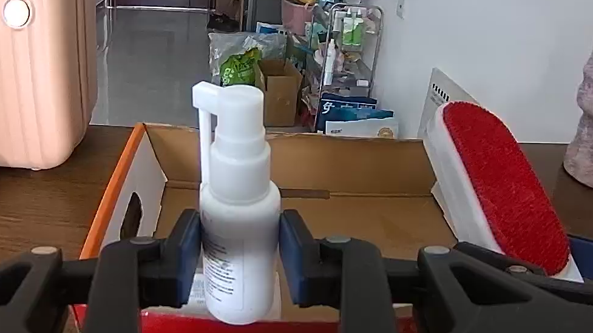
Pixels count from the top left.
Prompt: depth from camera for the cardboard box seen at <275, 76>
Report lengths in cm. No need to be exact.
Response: That's 247 cm.

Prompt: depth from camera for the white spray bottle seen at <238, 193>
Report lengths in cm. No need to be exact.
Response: That's 13 cm.

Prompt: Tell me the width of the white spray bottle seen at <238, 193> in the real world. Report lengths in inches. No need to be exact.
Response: About 1 in.

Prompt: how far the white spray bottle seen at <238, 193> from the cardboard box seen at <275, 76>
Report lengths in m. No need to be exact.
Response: Close to 2.35 m.

